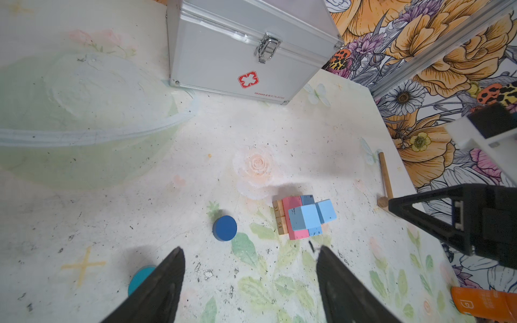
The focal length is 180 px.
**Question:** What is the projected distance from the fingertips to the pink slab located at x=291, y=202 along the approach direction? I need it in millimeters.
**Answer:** 164 mm.

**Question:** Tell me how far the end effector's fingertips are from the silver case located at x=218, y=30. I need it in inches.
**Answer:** 9.9 in.

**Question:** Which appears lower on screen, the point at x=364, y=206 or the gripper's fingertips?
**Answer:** The gripper's fingertips.

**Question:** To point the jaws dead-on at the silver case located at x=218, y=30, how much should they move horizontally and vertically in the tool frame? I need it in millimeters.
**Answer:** 40 mm left, 117 mm up.

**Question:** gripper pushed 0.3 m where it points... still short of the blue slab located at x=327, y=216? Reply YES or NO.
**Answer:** NO.

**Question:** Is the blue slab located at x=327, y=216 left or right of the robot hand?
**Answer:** Right.

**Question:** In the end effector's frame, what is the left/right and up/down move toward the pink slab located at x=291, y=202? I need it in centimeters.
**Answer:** 6.6 cm right, 10.4 cm down.

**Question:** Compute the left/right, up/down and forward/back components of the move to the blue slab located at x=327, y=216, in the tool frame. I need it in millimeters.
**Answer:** 116 mm right, 110 mm down, 143 mm forward.

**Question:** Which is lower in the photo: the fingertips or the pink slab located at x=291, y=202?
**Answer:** The fingertips.

